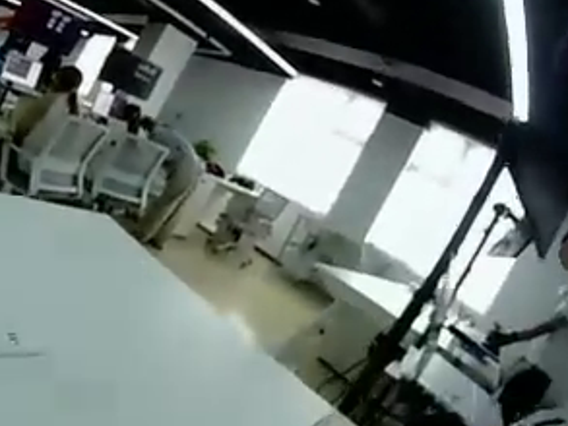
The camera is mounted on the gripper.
Input: Along the viewing direction, how far away is the spot at pixel 318,374, in feet?
Output: 9.2 feet
Input: Of the spot at pixel 501,285 and the spot at pixel 291,101, which lies nearer to the camera?
Output: the spot at pixel 501,285
Input: Compare the depth of the spot at pixel 167,204 and the spot at pixel 289,275; which is closer to the camera?
Output: the spot at pixel 167,204
Input: Camera distance of the spot at pixel 204,258, in feet?
Output: 13.9 feet
Input: Give me the range from the camera to the spot at pixel 429,202. Give it in feet.
Output: 15.9 feet
Input: Please give distance of the spot at pixel 289,275 from the spot at pixel 204,258. Give it in feet.
Output: 4.6 feet
